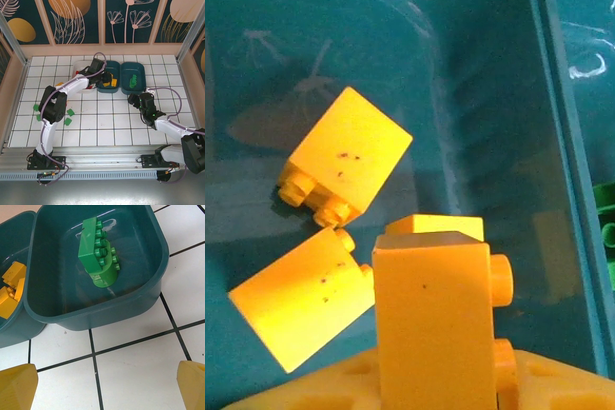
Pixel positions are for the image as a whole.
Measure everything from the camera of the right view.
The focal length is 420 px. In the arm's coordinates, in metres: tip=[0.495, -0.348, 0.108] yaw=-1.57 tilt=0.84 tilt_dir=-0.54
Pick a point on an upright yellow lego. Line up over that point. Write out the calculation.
Upright yellow lego: pixel (429, 343)
Going straight down, the gripper lands at: (339, 346)
Error right in the picture ≈ -0.017 m (measured in the arm's xy plane; from this camera angle, the point appears right of the landing spot)
Error up in the picture ≈ 0.008 m
Picture right, in the arm's axes = (cos(yaw), sin(yaw)) = (cos(-1.57), sin(-1.57)) = (0.001, -1.000)
Picture up, in the arm's axes = (-sin(yaw), cos(yaw)) = (1.000, 0.001)
Move = error right × picture right + error up × picture up = -0.017 × (0.001, -1.000) + 0.008 × (1.000, 0.001) = (0.008, 0.017) m
Goal = tip + move = (0.495, -0.348) + (0.008, 0.017) = (0.503, -0.331) m
Length of the move = √(0.008² + 0.017²) = 0.019 m
Lined up before moving (within 0.02 m)? 0.019 < 0.02, so yes
